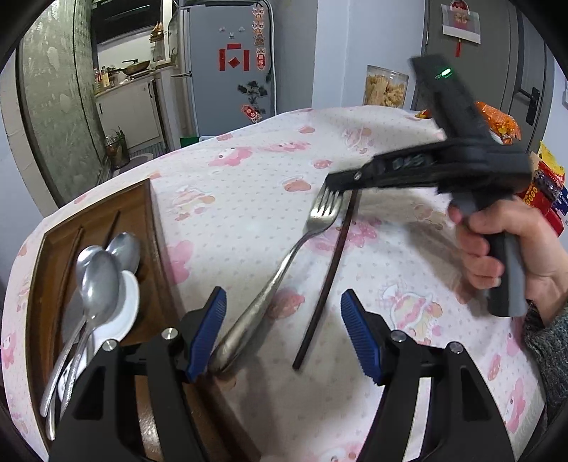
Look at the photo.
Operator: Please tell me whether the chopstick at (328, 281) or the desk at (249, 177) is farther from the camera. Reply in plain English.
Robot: Ranking the chopstick at (328, 281) and the desk at (249, 177) by depth, the farther comes out as the desk.
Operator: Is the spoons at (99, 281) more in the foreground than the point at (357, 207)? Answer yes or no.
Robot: yes
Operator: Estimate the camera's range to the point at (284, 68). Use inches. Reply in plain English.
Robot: The camera is separated from the point at (284, 68) by 29.9 in.
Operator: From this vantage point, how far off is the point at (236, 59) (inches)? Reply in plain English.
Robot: In camera coordinates, the point at (236, 59) has a depth of 26.1 in.
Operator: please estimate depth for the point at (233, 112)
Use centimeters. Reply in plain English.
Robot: The point at (233, 112) is at a depth of 83.4 cm.
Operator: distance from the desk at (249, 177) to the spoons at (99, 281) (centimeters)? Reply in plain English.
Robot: The straight-line distance between the desk at (249, 177) and the spoons at (99, 281) is 20.1 cm.
